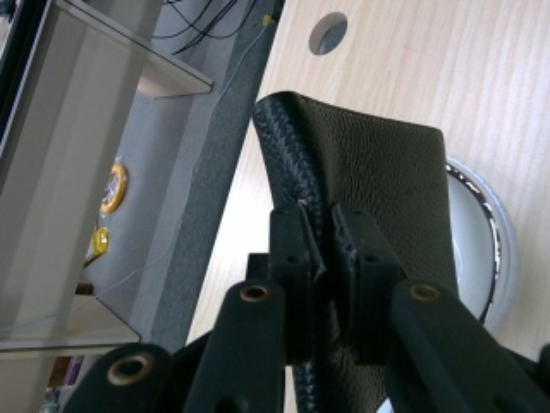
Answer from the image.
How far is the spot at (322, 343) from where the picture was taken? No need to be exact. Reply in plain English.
Roughly 89 millimetres.
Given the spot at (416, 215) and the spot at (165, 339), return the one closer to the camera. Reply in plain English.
The spot at (416, 215) is closer to the camera.
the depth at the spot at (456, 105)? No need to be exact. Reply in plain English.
Approximately 281 millimetres.
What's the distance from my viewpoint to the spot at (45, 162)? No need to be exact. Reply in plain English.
About 1269 millimetres.
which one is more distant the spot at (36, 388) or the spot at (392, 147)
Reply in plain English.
The spot at (36, 388) is the more distant one.
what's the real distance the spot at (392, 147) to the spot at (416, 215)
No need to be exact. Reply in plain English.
Straight line: 32 millimetres.
